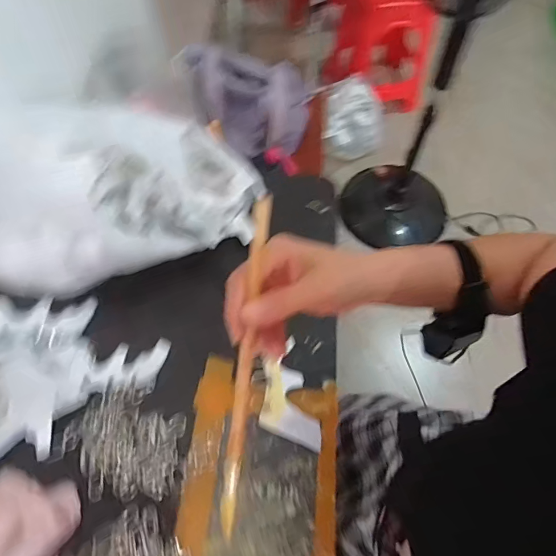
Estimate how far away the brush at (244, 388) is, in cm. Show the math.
Edges: (263, 196), (225, 538)
Physical span across the view ≈ 25.5 cm
Span in pixels = √((263 − 225)² + (538 − 196)²) = 344 px
Focal length ≈ 400 px
Depth = focal length × physical span ÷ span in pixels = 400 × 25.5 ÷ 344 = 29.7 cm
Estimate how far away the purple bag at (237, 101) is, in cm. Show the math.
Edges: (193, 99), (308, 99)
Physical span across the view ≈ 26.9 cm
Span in pixels = 308 − 193 = 115 px
Depth = focal length × physical span ÷ span in pixels = 400 × 26.9 ÷ 115 = 93.6 cm
